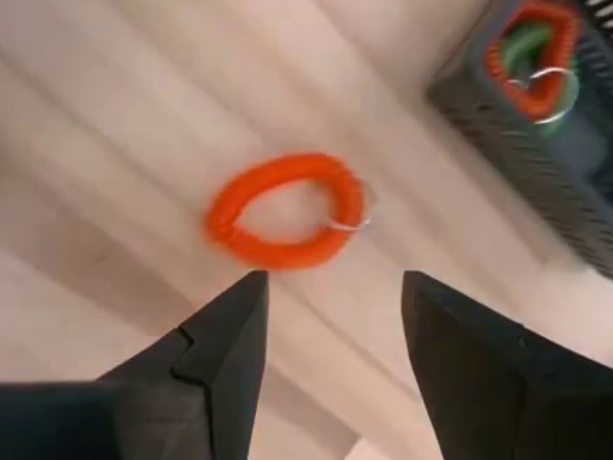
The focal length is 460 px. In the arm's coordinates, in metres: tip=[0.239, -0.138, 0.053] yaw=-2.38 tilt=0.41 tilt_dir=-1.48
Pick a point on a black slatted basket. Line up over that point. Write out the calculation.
Black slatted basket: at (599, 138)
Spot straight below the gripper: (283, 252)
Gap right in the image ~ 0.159 m
Gap up in the image ~ 0.048 m
Image right, in the arm's axes = (cos(yaw), sin(yaw)) = (cos(-2.38), sin(-2.38)) = (-0.724, -0.690)
Image up, in the arm's axes = (-sin(yaw), cos(yaw)) = (0.690, -0.724)
Move = gap right * image right + gap up * image up = 0.159 * (-0.724, -0.690) + 0.048 * (0.690, -0.724) = (-0.082, -0.144) m
New position = tip + move = (0.239, -0.138) + (-0.082, -0.144) = (0.157, -0.282) m
Distance to move = sqrt((-0.082)**2 + (-0.144)**2) = 0.166 m
Already lined up (within 0.02 m)? 0.166 >= 0.02, so no
